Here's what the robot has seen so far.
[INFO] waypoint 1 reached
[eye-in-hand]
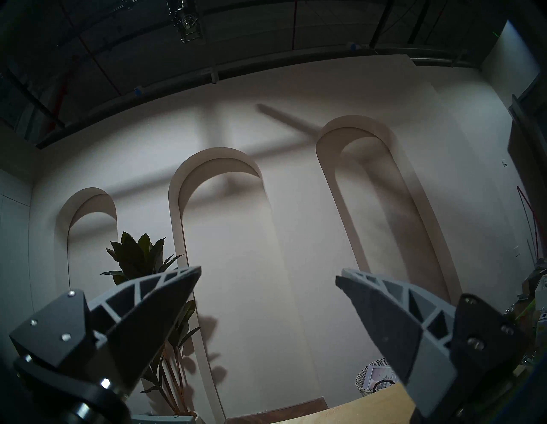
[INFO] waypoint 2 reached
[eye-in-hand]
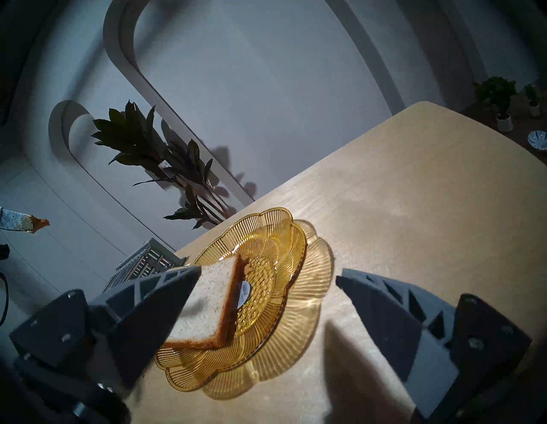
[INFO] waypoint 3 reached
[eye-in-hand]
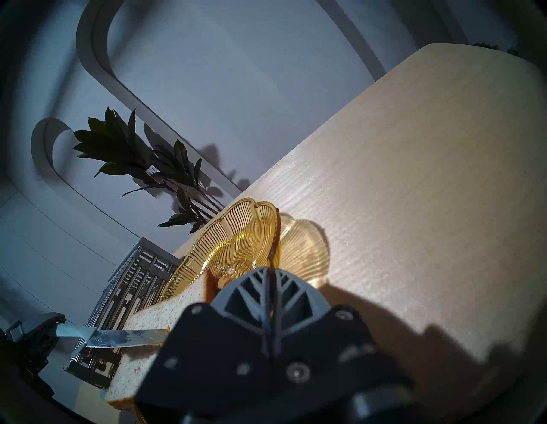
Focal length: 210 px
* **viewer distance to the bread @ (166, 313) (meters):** 0.21
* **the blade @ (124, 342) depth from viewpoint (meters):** 0.17
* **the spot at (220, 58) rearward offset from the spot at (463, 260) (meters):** 1.19
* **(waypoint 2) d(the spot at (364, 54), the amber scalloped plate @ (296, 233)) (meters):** 1.57
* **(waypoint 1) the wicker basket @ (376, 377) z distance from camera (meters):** 0.97
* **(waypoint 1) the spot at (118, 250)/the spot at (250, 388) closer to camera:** spot at (118, 250)
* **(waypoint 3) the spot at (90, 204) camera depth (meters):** 1.93
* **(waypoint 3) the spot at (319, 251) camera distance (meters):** 0.16
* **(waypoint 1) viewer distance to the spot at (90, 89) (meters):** 2.97
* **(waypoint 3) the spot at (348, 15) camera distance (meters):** 1.09
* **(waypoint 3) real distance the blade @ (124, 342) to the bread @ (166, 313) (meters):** 0.05
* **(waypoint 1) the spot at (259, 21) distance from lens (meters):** 2.98
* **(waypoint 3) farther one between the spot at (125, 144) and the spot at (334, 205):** spot at (125, 144)
